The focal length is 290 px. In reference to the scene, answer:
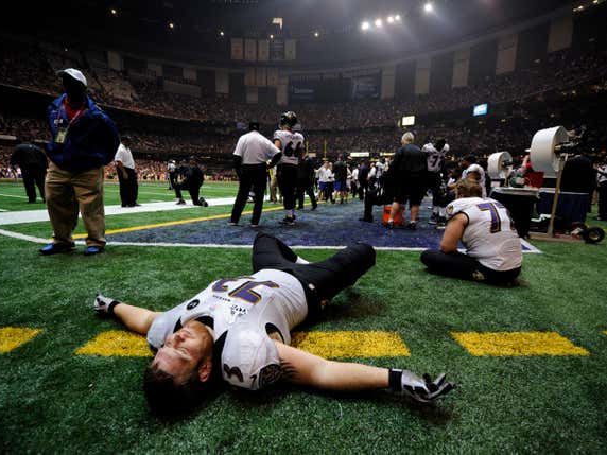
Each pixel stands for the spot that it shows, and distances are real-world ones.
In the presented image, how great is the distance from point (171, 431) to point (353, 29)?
4528 cm

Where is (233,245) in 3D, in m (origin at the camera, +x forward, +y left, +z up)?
(3.73, 0.87, -0.23)

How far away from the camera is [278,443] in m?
1.00

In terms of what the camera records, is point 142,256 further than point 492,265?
Yes

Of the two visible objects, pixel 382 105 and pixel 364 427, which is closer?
pixel 364 427

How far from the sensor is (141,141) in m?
34.4

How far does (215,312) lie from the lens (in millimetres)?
1348

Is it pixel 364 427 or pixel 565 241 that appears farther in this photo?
pixel 565 241

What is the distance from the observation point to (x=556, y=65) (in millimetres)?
25478

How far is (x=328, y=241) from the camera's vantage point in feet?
13.7

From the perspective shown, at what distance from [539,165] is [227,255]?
4.83 metres

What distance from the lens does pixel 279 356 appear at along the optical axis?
122 cm

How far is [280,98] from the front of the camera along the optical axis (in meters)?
44.4

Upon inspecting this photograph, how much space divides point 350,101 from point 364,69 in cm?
436

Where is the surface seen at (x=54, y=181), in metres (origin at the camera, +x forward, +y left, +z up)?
(3.05, 2.52, 0.46)

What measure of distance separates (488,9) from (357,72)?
1713 cm

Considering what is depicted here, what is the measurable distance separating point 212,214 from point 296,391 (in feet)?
19.3

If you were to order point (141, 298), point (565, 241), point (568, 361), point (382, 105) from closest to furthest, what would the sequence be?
point (568, 361) → point (141, 298) → point (565, 241) → point (382, 105)

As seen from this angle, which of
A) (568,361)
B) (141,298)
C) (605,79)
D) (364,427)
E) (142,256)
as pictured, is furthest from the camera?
(605,79)

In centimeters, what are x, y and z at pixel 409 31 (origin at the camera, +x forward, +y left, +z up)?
(3324, -1209, 2243)

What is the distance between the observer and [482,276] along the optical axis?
8.38 feet

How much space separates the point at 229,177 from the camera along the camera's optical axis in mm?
35166

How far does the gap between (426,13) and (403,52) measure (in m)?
5.92
